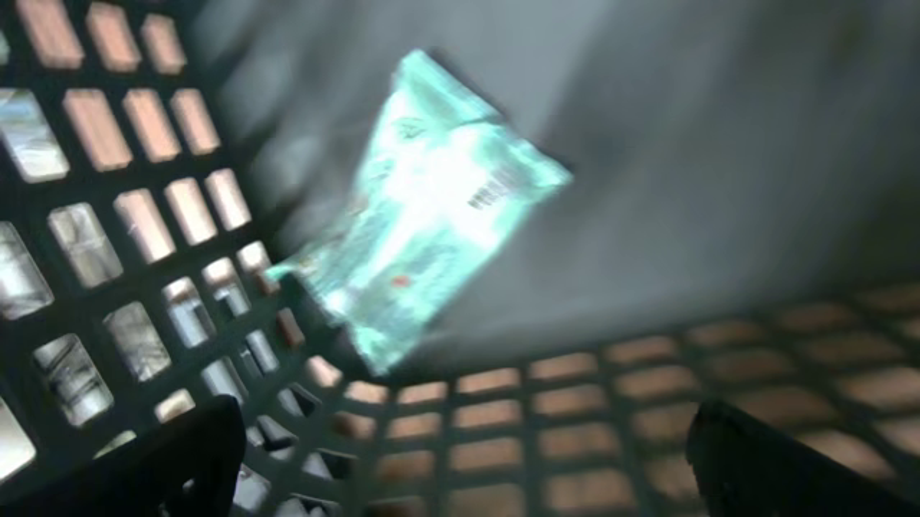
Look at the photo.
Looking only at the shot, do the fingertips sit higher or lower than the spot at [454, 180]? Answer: lower
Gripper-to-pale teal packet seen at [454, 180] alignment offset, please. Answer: left 0.3 cm; up 1.4 cm
